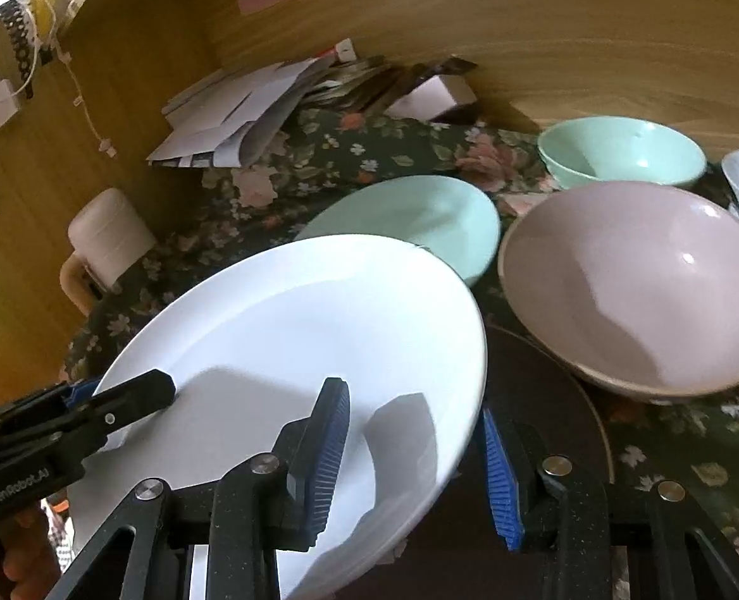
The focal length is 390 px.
Q: Which sits in front relative to the camera, pixel <312, 202> or pixel <566, 388>?
a. pixel <312, 202>
b. pixel <566, 388>
A: b. pixel <566, 388>
Q: At what distance from the camera does pixel <539, 469> appear?
a. 72 mm
b. 37 mm
A: a. 72 mm
Q: Measure the straight-line distance from pixel <488, 404> to pixel <312, 202>.
a. 337 mm
b. 129 mm
c. 209 mm
d. 80 mm
A: a. 337 mm
Q: I wonder if pixel <488, 404> is further away from the camera than pixel <489, 226>.
a. Yes
b. No
A: b. No
Q: Tell me the distance from the camera to pixel <596, 143>.
a. 143 mm
b. 303 mm
c. 640 mm
A: b. 303 mm
